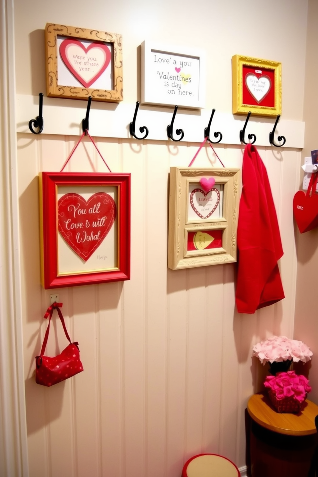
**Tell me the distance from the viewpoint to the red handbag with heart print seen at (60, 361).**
~1.74 m.

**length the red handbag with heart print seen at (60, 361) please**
~0.23 m.

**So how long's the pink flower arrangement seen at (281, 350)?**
~0.21 m.

